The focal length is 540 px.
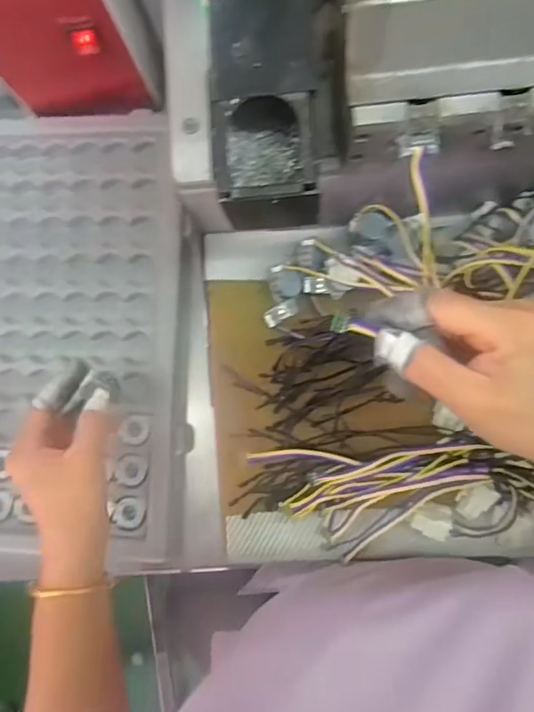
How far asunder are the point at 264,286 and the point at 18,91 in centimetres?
28.0

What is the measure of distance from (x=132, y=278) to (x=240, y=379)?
148 mm

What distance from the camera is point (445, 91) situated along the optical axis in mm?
278

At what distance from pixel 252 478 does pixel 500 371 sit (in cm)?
23.2

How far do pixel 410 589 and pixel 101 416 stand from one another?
0.22 metres

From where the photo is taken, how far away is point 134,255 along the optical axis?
48.6 centimetres

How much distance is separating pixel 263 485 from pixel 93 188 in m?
0.31

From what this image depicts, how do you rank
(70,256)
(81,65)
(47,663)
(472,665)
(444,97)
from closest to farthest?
(472,665) < (444,97) < (47,663) < (81,65) < (70,256)

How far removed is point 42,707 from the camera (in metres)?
0.33

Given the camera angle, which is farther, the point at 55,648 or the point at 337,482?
the point at 337,482

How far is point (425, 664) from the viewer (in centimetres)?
23.9

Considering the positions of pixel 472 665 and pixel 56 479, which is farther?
pixel 56 479

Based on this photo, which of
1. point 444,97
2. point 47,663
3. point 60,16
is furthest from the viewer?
point 60,16

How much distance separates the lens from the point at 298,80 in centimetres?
27.2

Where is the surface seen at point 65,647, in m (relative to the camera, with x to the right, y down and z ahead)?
(-0.129, 0.185, 0.343)

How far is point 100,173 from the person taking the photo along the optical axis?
49.7 cm

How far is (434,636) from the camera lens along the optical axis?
0.818 ft

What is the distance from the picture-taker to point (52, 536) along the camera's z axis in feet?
1.13

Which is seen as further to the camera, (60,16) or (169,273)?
(169,273)

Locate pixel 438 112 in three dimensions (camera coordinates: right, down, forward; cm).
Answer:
(8.6, -12.3, 27.3)

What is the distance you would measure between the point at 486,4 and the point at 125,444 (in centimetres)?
42.0

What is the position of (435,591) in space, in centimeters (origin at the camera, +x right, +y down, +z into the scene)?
(8.1, 11.4, 27.1)

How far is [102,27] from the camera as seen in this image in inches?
15.16
